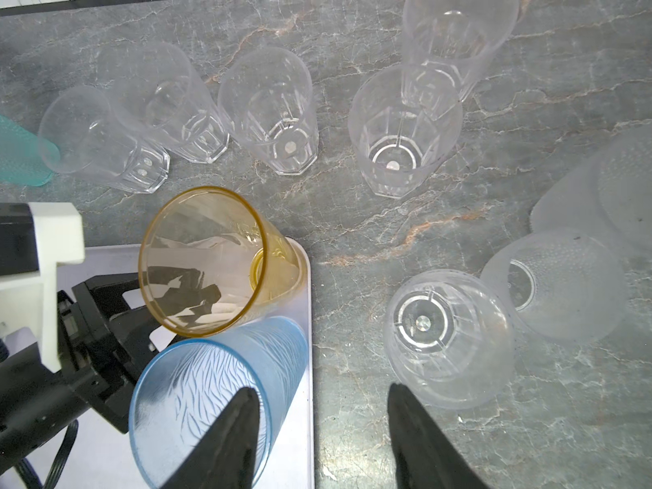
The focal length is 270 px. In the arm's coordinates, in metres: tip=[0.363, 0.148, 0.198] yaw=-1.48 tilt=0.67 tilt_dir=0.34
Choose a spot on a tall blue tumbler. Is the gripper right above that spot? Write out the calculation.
Tall blue tumbler: at (255, 355)
Spot straight below the gripper: (354, 330)
Error right in the picture ≈ -0.049 m
Error up in the picture ≈ 0.000 m
Picture right, in the arm's axes = (cos(yaw), sin(yaw)) = (cos(-1.48), sin(-1.48)) = (0.091, -0.996)
Picture up, in the arm's axes = (-sin(yaw), cos(yaw)) = (0.996, 0.091)
Move = error right × picture right + error up × picture up = -0.049 × (0.091, -0.996) + 0.000 × (0.996, 0.091) = (-0.004, 0.049) m
Goal = tip + move = (0.363, 0.148) + (-0.004, 0.049) = (0.359, 0.197) m
Distance to move = √((-0.004)² + 0.049²) = 0.049 m
Lined up (within 0.02 m)? 0.049 ≥ 0.02, so no
